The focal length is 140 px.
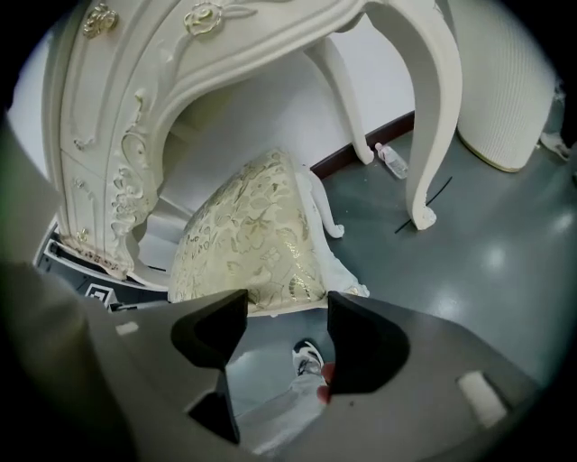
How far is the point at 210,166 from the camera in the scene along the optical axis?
0.53 meters

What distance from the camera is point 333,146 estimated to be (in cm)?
55.2

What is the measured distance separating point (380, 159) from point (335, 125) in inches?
10.25

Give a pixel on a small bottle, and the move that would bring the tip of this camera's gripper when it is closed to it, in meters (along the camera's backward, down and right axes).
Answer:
(395, 161), offset (-0.356, -0.339, 0.464)

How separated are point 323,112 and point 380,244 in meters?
0.54

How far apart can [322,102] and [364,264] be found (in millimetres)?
613

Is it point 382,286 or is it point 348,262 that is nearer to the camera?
point 382,286

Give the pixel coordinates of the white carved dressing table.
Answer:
[118, 135]

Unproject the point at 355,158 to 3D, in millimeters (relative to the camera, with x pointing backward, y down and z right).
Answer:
(-591, -342, 331)

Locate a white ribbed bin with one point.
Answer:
[514,98]

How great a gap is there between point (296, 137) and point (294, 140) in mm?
14

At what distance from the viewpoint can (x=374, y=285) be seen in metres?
0.38

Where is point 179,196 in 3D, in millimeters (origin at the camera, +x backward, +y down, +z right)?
(-606, -168, -580)

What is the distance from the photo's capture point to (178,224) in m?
0.66

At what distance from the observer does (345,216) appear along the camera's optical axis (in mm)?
534

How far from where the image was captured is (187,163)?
1.604 feet

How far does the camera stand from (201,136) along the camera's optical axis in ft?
1.37

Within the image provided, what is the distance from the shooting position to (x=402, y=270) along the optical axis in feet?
1.13

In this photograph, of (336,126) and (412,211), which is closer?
(412,211)

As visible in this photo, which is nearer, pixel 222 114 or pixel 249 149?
pixel 222 114
